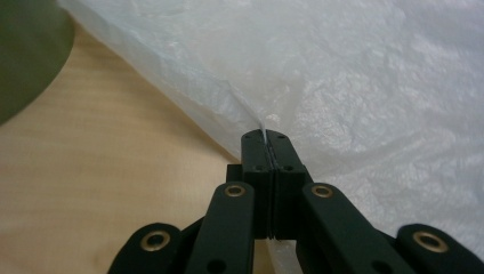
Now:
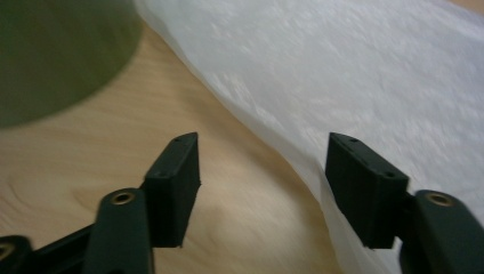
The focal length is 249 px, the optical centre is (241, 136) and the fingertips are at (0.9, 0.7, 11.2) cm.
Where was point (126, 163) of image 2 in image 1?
[48, 197]
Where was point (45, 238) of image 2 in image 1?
out of view
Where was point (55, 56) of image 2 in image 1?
out of view
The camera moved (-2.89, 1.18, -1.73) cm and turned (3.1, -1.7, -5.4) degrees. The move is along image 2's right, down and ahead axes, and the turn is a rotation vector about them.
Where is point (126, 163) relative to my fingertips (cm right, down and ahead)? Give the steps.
In image 1: (48, 197)
Lens distortion: small
Without the rotation = (48, 197) rotated by (-3.1, 1.7, 5.4) degrees = (52, 192)
Disparity in x = 52 - 126 = -74 px
Pixels from centre = 52 - 241 = -189 px
Depth = (focal length × move right - pixels from centre × move ahead) / disparity = (249 × (-2.89) - (-189) × (-1.73)) / (-74) = (-719.61 - 326.97) / (-74) = -1046.58 / (-74) = 14.1 cm
Right of the camera = (x - centre x) × depth / focal length = (126 - 241) × 14.1 / 249 = -6.5 cm
Down from the camera = (y - centre y) × depth / focal length = (163 - 136) × 14.1 / 249 = 1.5 cm
From the fingertips = (right, down, depth) - fingertips = (-6.5, 1.5, 14.1) - (0.9, 0.7, 11.2) = (-7.4, 0.8, 2.9) cm
Between the fingers? no
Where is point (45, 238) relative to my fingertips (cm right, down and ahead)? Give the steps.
In image 1: out of view, so can't triangulate
Depth by eye ≈ 11.7 cm
Right of the camera = (x - centre x) × depth / focal length = (45 - 241) × 11.7 / 249 = -9.2 cm
Down from the camera = (y - centre y) × depth / focal length = (238 - 136) × 11.7 / 249 = 4.8 cm
From the fingertips = (right, down, depth) - fingertips = (-9.2, 4.8, 11.7) - (0.9, 0.7, 11.2) = (-10.1, 4.1, 0.5) cm
Between the fingers? no
